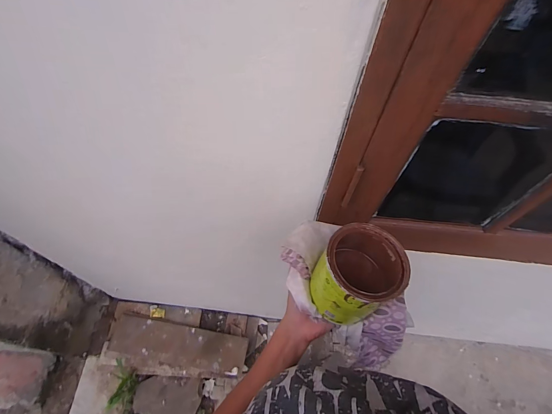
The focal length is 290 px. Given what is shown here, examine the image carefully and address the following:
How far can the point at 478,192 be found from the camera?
1458 mm

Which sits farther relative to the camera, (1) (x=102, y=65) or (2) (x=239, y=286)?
(2) (x=239, y=286)

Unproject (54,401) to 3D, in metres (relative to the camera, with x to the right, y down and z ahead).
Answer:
(-0.949, 0.834, 1.239)

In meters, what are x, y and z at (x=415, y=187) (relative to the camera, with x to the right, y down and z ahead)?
(0.781, -0.109, 1.619)

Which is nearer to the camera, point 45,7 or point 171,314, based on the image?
point 45,7

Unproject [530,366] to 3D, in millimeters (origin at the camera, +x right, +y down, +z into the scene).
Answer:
(1198, 752, 1363)

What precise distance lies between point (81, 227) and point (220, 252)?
2.252ft

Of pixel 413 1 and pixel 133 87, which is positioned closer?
pixel 413 1

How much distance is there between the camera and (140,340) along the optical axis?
130.9 centimetres

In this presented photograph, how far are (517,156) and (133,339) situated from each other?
1954 mm

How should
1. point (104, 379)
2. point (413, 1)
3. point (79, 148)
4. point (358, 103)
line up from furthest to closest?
1. point (104, 379)
2. point (79, 148)
3. point (358, 103)
4. point (413, 1)

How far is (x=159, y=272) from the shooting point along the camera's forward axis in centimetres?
141.6

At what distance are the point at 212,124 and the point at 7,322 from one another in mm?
1049

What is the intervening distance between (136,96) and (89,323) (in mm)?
1022

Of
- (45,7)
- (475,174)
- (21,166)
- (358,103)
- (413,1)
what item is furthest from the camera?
(475,174)

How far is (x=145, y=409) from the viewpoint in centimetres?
125.1

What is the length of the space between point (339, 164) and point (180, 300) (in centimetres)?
134.3

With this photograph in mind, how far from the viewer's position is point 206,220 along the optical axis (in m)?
1.54

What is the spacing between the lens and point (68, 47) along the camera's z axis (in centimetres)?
84.3

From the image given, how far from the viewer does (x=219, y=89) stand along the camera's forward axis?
134.7cm

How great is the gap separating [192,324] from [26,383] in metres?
0.73

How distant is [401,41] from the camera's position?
11.41 inches

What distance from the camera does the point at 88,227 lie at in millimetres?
1124
